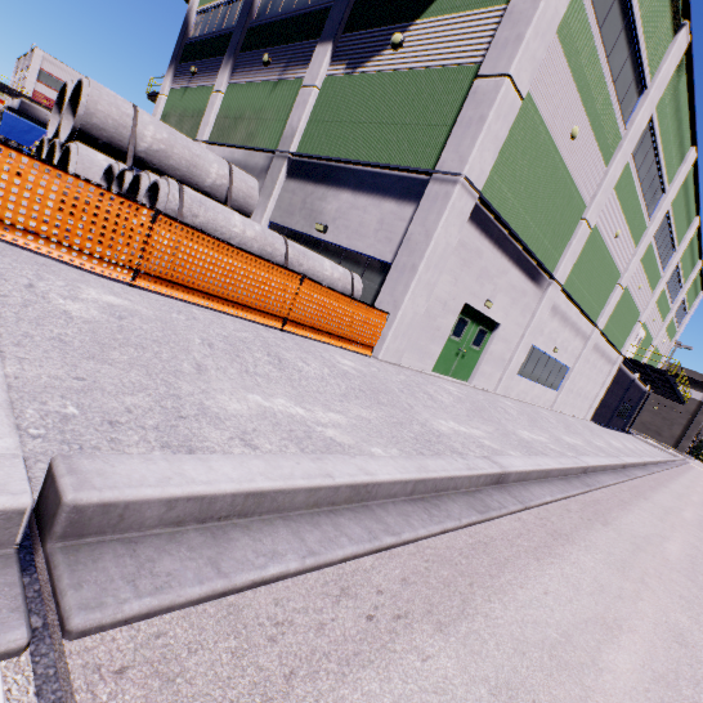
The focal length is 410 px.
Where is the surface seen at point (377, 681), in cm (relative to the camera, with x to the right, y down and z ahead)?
(12, 142, 171)

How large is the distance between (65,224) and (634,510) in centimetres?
1039

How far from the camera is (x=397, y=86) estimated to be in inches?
508

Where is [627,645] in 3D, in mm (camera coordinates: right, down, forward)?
(1974, 2104, 2803)

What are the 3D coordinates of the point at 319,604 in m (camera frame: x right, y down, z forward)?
(-0.16, 1.26, 2.00)

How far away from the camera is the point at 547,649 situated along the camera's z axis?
2394 millimetres

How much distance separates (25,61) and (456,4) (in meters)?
92.8

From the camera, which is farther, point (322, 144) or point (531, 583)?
point (322, 144)

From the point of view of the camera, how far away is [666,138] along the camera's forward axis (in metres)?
18.4

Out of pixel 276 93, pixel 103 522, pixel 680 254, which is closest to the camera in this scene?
pixel 103 522

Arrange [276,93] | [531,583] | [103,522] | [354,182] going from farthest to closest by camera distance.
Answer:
1. [276,93]
2. [354,182]
3. [531,583]
4. [103,522]

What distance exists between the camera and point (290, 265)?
9759 millimetres

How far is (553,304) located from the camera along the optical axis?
1754 centimetres

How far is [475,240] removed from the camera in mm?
12136

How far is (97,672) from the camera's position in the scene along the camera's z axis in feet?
4.36

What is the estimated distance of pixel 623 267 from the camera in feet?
70.7

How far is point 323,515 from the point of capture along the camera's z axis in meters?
2.66

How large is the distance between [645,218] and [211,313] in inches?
896

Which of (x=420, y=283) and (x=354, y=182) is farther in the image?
(x=354, y=182)

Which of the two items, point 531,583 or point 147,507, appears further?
point 531,583

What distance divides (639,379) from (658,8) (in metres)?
30.2

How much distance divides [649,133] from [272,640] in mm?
22750

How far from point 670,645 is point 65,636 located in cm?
406
